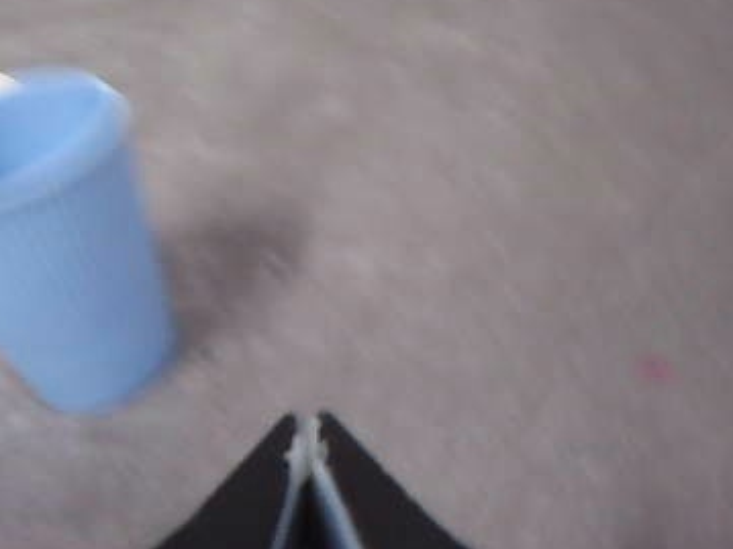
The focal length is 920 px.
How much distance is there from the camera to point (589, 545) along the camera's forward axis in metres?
0.256

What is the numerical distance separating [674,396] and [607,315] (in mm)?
41

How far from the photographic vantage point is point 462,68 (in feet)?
1.549

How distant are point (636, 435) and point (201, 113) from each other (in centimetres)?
30.4

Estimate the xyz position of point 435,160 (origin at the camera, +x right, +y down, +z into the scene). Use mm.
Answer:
(31, -51, 415)

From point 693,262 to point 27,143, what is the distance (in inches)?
9.29

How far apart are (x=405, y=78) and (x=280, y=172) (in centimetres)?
9.2

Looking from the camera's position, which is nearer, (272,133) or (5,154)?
(5,154)

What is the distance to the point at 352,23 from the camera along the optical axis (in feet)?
1.773

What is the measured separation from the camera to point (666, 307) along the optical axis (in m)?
0.318

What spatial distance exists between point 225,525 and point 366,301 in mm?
256

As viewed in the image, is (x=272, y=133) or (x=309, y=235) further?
(x=272, y=133)

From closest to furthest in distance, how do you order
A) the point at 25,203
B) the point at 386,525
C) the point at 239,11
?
the point at 386,525 → the point at 25,203 → the point at 239,11

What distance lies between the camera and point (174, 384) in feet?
1.101

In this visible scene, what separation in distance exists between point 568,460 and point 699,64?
23.1 cm

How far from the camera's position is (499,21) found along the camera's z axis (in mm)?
504

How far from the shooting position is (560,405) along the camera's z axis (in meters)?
0.295

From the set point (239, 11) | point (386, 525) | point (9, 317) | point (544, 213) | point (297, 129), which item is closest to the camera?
point (386, 525)

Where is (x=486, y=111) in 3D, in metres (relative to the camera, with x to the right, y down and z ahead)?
(0.056, -0.077, 0.436)

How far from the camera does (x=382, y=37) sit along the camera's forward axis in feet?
1.699

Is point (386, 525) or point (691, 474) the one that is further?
point (691, 474)

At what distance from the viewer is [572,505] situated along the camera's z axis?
267mm

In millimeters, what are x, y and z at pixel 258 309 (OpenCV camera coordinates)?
(-43, 14, 360)
